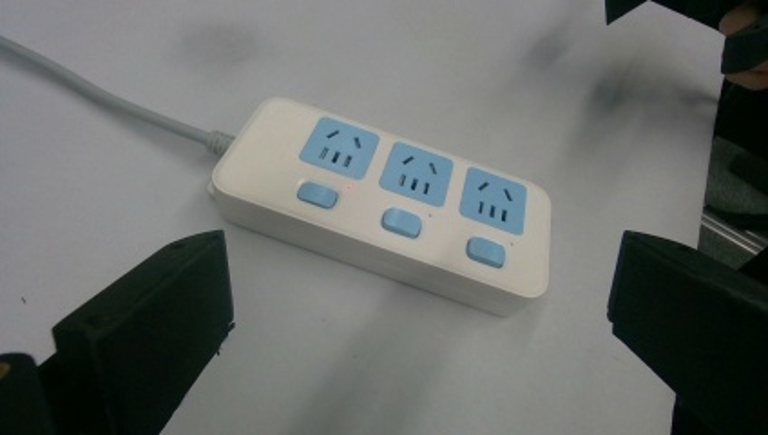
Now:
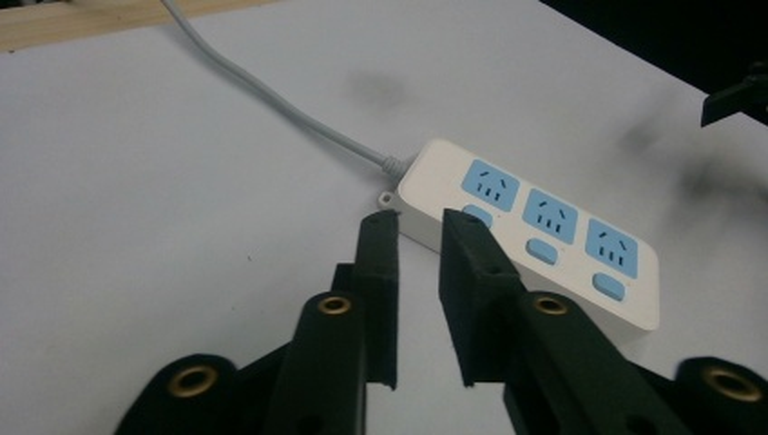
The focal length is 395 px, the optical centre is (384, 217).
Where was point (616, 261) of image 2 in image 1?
[498, 217]
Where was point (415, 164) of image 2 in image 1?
[239, 137]
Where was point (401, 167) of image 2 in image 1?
[227, 143]
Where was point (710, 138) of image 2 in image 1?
[628, 37]
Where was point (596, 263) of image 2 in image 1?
[473, 225]
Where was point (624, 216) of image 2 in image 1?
[525, 150]
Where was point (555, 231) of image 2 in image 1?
[422, 192]
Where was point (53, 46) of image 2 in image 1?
out of view
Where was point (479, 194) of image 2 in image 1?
[323, 163]
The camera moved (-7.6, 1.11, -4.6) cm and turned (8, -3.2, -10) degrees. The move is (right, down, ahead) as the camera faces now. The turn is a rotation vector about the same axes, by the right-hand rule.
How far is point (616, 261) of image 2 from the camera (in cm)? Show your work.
Same point in image 1: (498, 217)
Lens distortion: small
Corrected for the turn = (498, 217) rotated by (-8, 3.2, 10) degrees = (517, 295)
Shift in x = 517 − 616 = -99 px
Pixels from centre = 517 − 384 = 133 px
Depth = (focal length × move right − pixels from centre × move ahead) / shift = (395 × (-7.6) − 133 × (-4.6)) / (-99) = (-3002 − (-611.8)) / (-99) = -2390.2 / (-99) = 24.1 cm
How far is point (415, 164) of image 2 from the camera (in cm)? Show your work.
Same point in image 1: (239, 137)
Lens distortion: small
Corrected for the turn = (239, 137) rotated by (-8, 3.2, 10) degrees = (277, 173)
Shift in x = 277 − 415 = -138 px
Pixels from centre = 277 − 384 = -107 px
Depth = (focal length × move right − pixels from centre × move ahead) / shift = (395 × (-7.6) − (-107) × (-4.6)) / (-138) = (-3002 − 492.2) / (-138) = -3494.2 / (-138) = 25.3 cm
